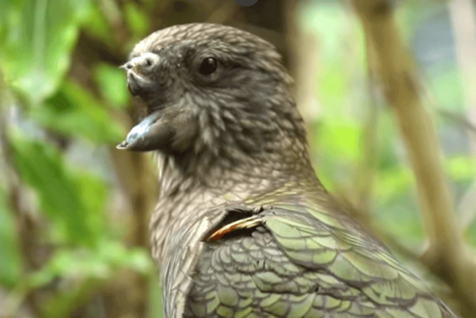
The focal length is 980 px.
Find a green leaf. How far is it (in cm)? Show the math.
Pixel: (53, 188)
Edges: (18, 136), (88, 244)
Apparent size = √((88 - 18)² + (244 - 136)²) = 129 px
True size ≈ 7.5 cm
Distance from the camera = focal length × true size / apparent size = 980 × 7.5 / 129 = 57.0 cm
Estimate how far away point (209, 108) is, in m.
0.441
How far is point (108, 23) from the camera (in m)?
0.615
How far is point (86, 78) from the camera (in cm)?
68.0
